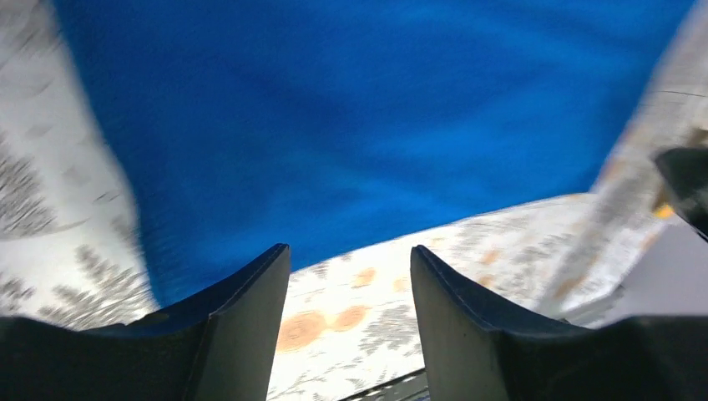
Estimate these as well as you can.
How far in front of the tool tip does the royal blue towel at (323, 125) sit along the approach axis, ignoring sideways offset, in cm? 5.4 centimeters.
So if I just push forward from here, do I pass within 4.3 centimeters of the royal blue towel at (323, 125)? Yes.
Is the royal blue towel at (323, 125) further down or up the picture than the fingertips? Up.
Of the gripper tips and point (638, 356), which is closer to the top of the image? The gripper tips.
